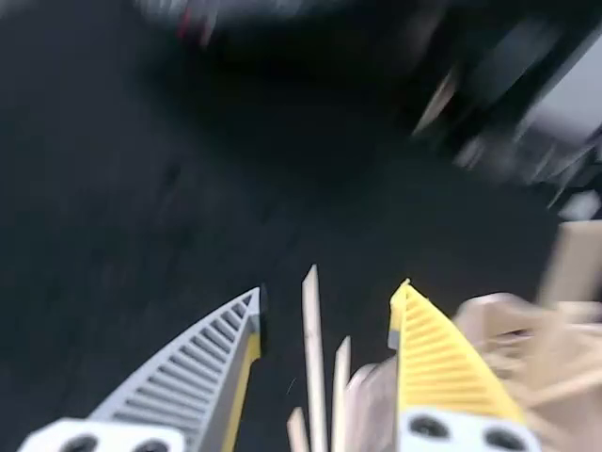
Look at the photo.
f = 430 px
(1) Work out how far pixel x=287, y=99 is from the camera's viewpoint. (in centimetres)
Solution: ~41.1 centimetres.
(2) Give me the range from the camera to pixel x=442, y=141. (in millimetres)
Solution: ~427 millimetres.
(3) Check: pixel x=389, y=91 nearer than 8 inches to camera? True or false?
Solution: False.
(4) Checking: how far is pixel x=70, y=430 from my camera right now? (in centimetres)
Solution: ~7.1 centimetres.
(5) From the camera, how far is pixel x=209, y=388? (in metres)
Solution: ~0.086 metres.
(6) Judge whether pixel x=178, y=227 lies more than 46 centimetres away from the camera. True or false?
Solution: False.
